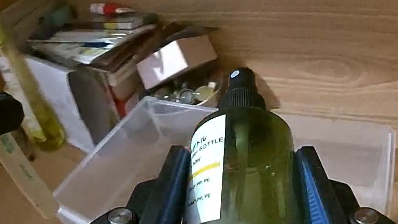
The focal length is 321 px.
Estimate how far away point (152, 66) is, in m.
0.372
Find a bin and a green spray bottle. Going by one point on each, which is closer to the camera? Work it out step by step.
Bin: at (375, 163), depth ≈ 26.6 cm
Green spray bottle: at (245, 178), depth ≈ 9.3 cm
Comparison: 9.3 < 26.6
Closer: green spray bottle
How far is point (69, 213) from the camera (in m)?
0.215
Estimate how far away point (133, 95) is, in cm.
39.7
